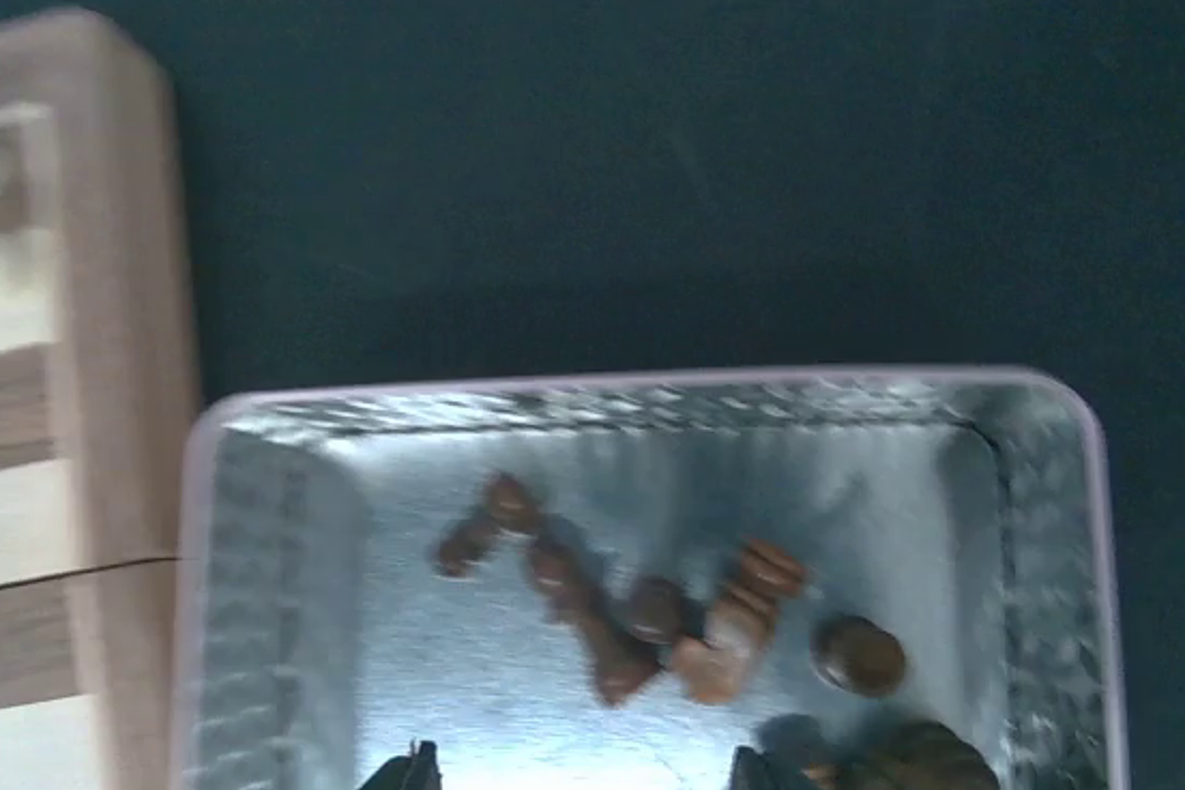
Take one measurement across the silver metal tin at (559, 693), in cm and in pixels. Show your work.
True size ≈ 17.3 cm
Opposite edges: (178, 695), (1120, 692)
Size in the image = sqrt((1120 - 178)^2 + (695 - 692)^2) = 942 px
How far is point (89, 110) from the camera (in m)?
0.21
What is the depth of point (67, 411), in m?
0.20
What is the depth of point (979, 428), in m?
0.19
